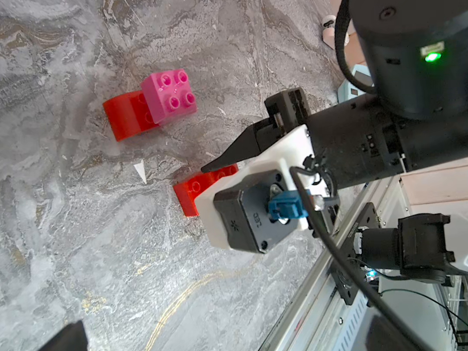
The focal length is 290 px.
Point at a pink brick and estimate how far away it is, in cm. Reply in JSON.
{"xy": [167, 88], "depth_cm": 22.0}
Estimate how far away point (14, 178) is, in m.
0.194
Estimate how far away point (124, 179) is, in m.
0.245
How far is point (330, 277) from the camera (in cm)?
43.1
